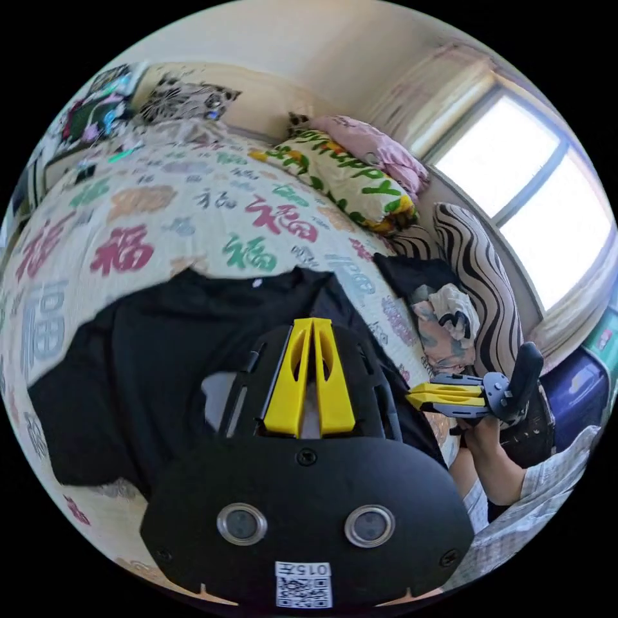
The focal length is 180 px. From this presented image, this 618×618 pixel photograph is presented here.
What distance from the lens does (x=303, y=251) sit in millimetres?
400

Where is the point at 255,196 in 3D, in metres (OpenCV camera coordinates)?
(-0.166, -0.346, 0.446)

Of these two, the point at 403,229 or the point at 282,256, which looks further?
the point at 403,229

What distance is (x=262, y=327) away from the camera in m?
0.249

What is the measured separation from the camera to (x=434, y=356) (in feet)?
1.524

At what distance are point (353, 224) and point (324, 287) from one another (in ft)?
1.733

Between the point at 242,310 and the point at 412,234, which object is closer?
the point at 242,310

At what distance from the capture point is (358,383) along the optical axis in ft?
0.247

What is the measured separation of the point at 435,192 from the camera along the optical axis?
83.1 cm

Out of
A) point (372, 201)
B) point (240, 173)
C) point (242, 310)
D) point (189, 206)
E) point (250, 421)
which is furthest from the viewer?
point (372, 201)

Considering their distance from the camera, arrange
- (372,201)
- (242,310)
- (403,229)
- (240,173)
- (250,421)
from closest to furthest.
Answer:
(250,421) → (242,310) → (240,173) → (372,201) → (403,229)

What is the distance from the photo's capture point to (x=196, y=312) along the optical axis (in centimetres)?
20.8

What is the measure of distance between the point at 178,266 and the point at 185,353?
0.473 ft

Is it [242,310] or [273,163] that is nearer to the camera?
[242,310]

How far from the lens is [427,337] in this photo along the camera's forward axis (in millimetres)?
487

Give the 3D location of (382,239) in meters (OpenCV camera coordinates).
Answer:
(0.361, -0.394, 0.845)

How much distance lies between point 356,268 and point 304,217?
22.6cm

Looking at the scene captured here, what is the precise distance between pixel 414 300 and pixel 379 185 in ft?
1.816

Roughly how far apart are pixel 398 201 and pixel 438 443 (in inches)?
35.45

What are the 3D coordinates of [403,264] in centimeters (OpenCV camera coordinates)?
(34.9, -19.5, 63.1)

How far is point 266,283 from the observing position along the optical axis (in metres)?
0.283

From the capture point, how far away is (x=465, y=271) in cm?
52.7

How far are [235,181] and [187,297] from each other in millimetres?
474
